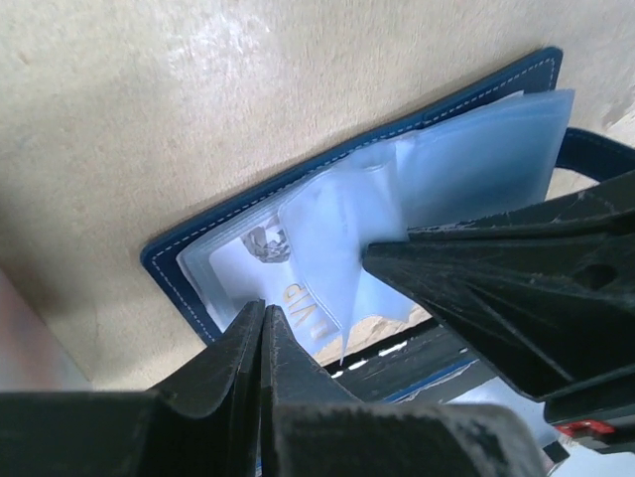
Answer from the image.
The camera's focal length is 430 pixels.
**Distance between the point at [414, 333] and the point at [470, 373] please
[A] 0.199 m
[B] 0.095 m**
B

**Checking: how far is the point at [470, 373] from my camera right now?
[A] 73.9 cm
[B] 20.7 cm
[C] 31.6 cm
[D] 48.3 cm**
C

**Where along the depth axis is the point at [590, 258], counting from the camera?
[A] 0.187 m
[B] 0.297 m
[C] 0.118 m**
C

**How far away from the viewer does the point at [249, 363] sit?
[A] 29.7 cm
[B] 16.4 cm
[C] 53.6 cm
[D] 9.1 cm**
D

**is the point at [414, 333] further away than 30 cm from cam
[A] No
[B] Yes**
A

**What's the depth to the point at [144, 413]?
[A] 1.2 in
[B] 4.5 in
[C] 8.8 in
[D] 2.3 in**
A

